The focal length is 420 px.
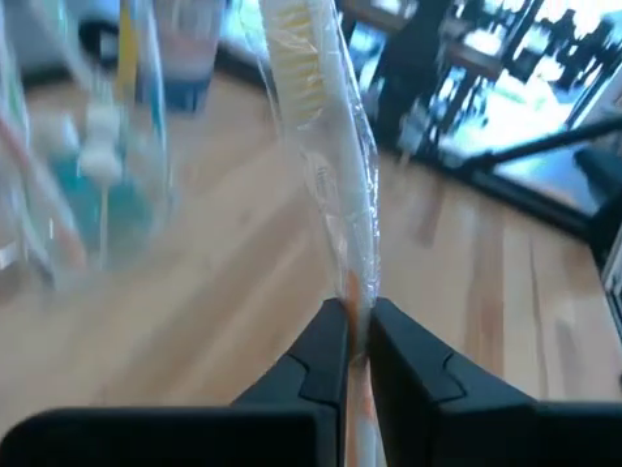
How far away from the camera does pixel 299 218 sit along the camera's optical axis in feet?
1.495

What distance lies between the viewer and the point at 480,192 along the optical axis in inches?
25.63

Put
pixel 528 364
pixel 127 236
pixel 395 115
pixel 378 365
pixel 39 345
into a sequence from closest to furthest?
pixel 378 365 → pixel 39 345 → pixel 127 236 → pixel 528 364 → pixel 395 115

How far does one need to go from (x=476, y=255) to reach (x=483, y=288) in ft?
0.201

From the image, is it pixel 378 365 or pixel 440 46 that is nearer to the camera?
pixel 378 365

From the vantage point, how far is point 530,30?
2.031m

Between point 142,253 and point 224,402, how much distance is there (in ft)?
0.484

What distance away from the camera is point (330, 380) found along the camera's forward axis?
0.211 feet

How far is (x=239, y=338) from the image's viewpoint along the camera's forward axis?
315mm

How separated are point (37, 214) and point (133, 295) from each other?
0.084 meters

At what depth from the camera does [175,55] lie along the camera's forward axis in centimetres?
46.2

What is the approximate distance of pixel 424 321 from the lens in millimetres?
388

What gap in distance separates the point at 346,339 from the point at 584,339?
0.468 meters

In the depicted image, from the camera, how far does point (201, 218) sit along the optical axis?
1.341ft

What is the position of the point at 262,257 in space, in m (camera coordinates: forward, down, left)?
(0.391, 0.022, 0.044)

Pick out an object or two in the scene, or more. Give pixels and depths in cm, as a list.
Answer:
- wrapped toothbrush (321, 95): 9.6 cm

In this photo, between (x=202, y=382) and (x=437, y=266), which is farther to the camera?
(x=437, y=266)

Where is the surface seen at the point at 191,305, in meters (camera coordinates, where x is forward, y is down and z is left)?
(0.326, 0.056, 0.092)
